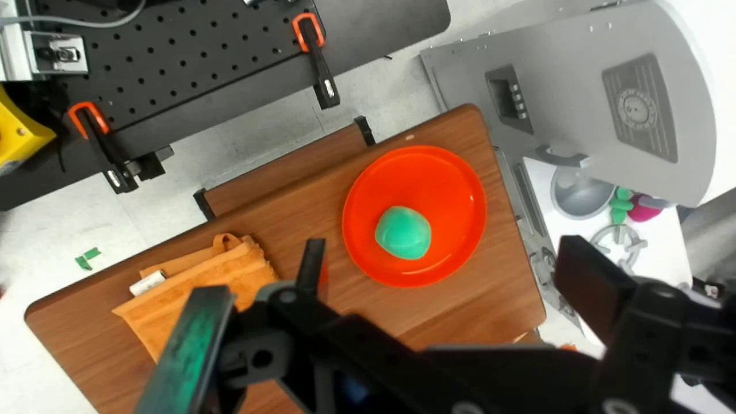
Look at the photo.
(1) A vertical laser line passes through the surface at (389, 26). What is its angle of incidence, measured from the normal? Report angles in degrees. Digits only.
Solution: 2
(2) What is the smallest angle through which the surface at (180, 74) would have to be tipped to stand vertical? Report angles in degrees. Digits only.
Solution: 89
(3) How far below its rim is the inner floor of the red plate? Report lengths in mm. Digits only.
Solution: 12
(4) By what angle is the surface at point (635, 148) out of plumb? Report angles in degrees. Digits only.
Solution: 1
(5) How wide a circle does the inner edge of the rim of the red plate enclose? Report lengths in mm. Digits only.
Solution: 173
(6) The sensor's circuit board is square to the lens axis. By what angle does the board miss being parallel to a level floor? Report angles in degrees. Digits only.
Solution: 19
